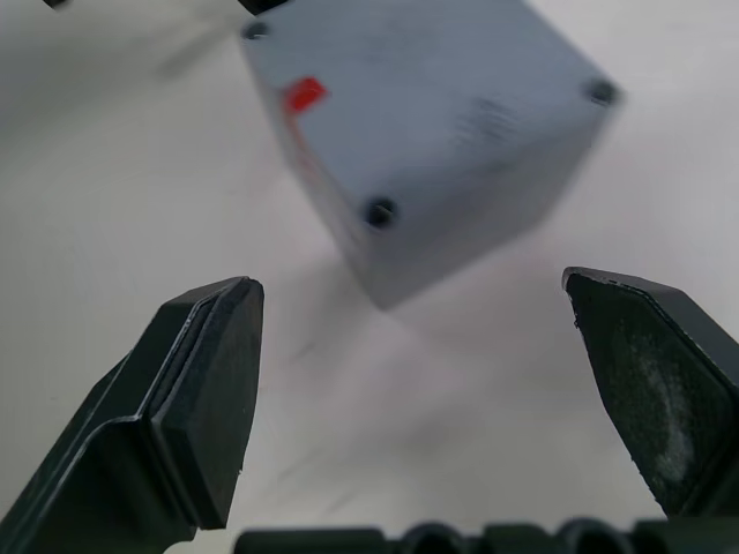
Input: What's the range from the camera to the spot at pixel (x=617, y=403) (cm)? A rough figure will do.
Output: 8 centimeters
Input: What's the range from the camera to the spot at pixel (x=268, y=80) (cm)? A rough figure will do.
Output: 12 centimeters
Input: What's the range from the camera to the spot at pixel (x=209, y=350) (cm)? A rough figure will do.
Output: 7 centimeters
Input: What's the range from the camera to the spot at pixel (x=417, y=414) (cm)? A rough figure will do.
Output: 12 centimeters
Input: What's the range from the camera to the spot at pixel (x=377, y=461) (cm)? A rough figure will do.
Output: 12 centimeters
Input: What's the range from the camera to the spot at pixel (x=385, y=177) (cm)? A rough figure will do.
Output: 10 centimeters
